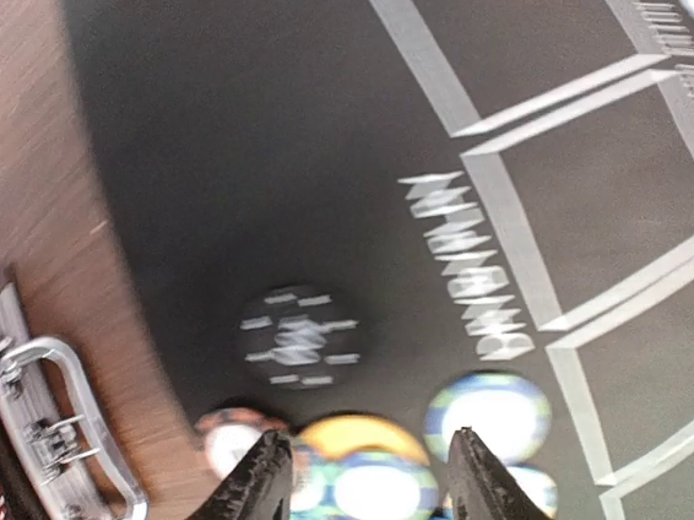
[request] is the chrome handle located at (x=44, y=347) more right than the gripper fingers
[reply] No
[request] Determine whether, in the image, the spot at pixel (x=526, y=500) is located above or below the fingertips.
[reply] The spot at pixel (x=526, y=500) appears below the fingertips in the image.
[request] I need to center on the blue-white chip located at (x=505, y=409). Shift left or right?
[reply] Right!
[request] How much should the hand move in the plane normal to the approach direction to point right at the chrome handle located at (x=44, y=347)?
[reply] Shift 15.3 cm left and 2.3 cm down.
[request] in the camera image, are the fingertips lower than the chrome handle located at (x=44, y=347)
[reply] Yes.
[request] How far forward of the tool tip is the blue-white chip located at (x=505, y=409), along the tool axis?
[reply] 3.7 cm ahead.
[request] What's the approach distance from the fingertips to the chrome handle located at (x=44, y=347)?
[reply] Close to 4.9 cm.
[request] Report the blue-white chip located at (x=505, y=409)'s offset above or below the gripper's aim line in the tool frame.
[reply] Go 2.9 cm down.
